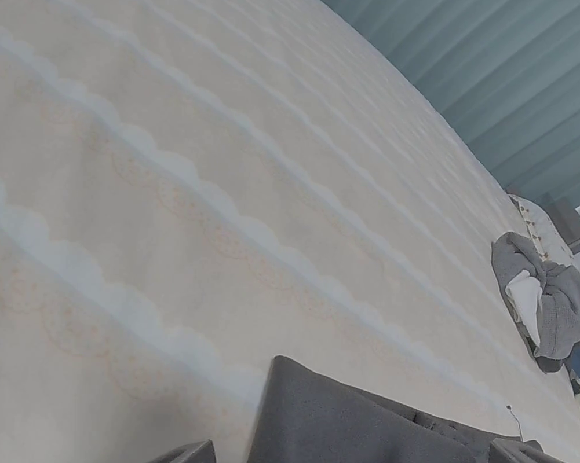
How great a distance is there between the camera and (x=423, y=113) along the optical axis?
2.544 feet

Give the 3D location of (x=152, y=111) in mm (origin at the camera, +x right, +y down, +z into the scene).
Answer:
(-84, -74, 179)

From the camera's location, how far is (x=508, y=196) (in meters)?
1.085

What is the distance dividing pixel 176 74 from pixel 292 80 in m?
0.148

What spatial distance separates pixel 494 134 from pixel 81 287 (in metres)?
1.675

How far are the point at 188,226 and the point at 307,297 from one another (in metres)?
0.071

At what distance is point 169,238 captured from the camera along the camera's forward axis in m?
0.138

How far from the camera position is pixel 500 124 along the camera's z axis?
124.3 centimetres

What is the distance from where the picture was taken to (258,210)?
0.179m

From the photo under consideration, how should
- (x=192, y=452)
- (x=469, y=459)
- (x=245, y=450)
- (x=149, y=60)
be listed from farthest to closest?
(x=149, y=60)
(x=469, y=459)
(x=245, y=450)
(x=192, y=452)

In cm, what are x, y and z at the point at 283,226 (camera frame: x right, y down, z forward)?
(-0.4, -0.3, 18.4)

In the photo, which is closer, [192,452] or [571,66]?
[192,452]

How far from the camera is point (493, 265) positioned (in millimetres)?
408

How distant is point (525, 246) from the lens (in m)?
0.424

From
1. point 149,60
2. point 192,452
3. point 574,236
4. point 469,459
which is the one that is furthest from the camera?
point 574,236

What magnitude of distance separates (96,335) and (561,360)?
1.791ft

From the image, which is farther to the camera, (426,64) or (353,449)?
(426,64)

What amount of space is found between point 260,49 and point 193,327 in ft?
1.072

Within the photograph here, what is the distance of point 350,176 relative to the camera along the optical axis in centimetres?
27.1

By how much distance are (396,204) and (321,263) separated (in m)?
0.151

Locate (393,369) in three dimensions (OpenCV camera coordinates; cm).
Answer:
(6.2, 8.3, 16.2)

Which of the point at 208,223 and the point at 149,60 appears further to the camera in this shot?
the point at 149,60

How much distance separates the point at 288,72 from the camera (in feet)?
1.105
